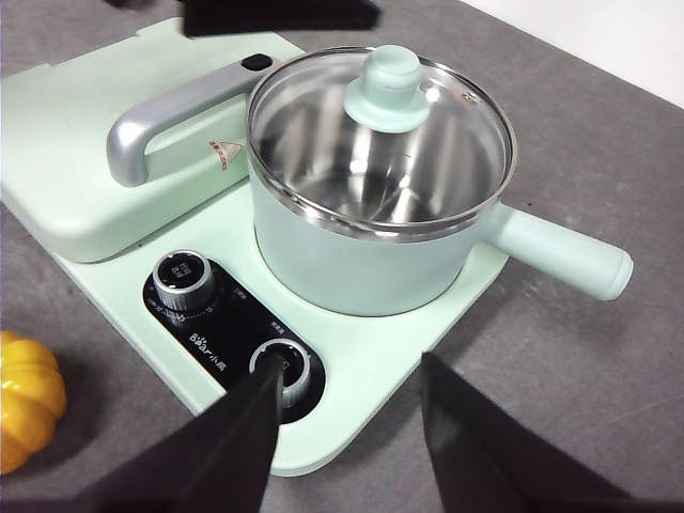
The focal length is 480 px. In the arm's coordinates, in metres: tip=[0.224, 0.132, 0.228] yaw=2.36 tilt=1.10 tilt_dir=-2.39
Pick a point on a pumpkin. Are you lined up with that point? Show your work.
Pumpkin: pixel (34, 394)
Spot straight below the gripper: below the image
Gap right in the image ≈ -0.164 m
Gap up in the image ≈ 0.059 m
Image right, in the arm's axes = (cos(yaw), sin(yaw)) = (cos(2.36), sin(2.36)) = (-0.710, 0.704)
Image up, in the arm's axes = (-sin(yaw), cos(yaw)) = (-0.704, -0.710)
Move = gap right * image right + gap up * image up = -0.164 * (-0.710, 0.704) + 0.059 * (-0.704, -0.710) = (0.075, -0.157) m
New position = tip + move = (0.224, 0.132) + (0.075, -0.157) = (0.299, -0.025) m
Length of the move = sqrt(0.075^2 + (-0.157)^2) = 0.174 m
Lined up (within 0.02 m)? 0.174 >= 0.02, so no
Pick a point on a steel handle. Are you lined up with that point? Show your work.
Steel handle: pixel (184, 102)
Spot straight below the gripper: below the image
Gap right in the image ≈ -0.102 m
Gap up in the image ≈ 0.214 m
Image right, in the arm's axes = (cos(yaw), sin(yaw)) = (cos(2.36), sin(2.36)) = (-0.710, 0.704)
Image up, in the arm's axes = (-sin(yaw), cos(yaw)) = (-0.704, -0.710)
Move = gap right * image right + gap up * image up = -0.102 * (-0.710, 0.704) + 0.214 * (-0.704, -0.710) = (-0.078, -0.224) m
New position = tip + move = (0.224, 0.132) + (-0.078, -0.224) = (0.146, -0.092) m
Length of the move = sqrt((-0.078)^2 + (-0.224)^2) = 0.237 m
Lined up (within 0.02 m)? 0.237 >= 0.02, so no
